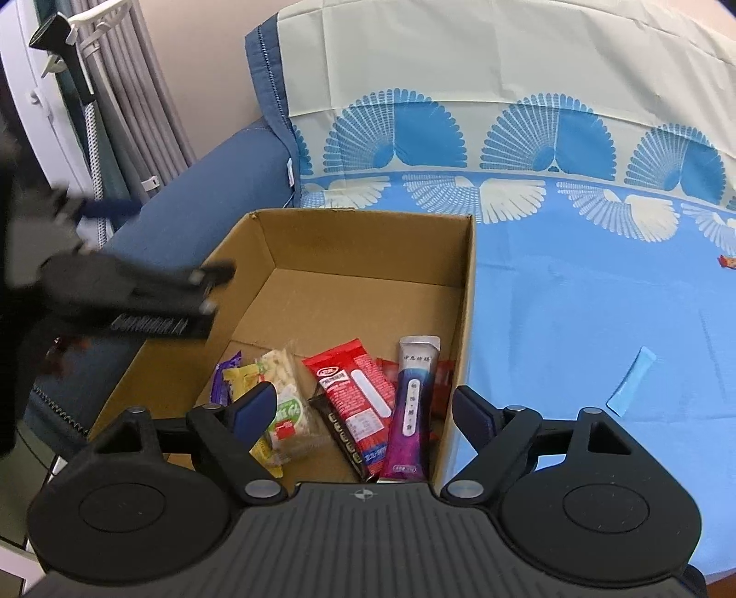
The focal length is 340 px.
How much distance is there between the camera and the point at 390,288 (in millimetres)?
424

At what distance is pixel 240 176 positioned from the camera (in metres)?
0.510

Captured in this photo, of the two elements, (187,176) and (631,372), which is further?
(187,176)

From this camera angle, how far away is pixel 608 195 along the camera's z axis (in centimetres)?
50.6

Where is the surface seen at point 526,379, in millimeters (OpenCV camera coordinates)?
(172, 76, 336)

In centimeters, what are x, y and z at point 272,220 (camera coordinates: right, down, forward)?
(-11.8, -11.1, 41.8)

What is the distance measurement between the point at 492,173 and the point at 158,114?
904 mm

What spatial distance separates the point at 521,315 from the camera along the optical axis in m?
0.394

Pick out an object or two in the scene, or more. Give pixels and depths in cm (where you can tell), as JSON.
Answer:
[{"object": "blue fan-print bedcover", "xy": [575, 285], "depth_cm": 40.5}, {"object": "purple pouch", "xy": [412, 405], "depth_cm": 27.7}, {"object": "cardboard box", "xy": [460, 295]}, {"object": "red wrapper", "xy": [354, 391], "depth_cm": 30.1}]

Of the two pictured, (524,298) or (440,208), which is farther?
(440,208)

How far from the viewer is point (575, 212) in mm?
500

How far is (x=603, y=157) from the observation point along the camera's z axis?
0.483 meters

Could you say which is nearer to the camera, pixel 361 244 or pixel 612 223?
pixel 361 244

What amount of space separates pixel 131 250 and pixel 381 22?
1.788 ft

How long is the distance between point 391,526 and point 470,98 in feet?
2.065

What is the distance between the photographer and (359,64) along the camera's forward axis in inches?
19.92

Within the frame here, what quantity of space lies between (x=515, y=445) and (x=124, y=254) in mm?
448

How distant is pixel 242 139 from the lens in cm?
59.2
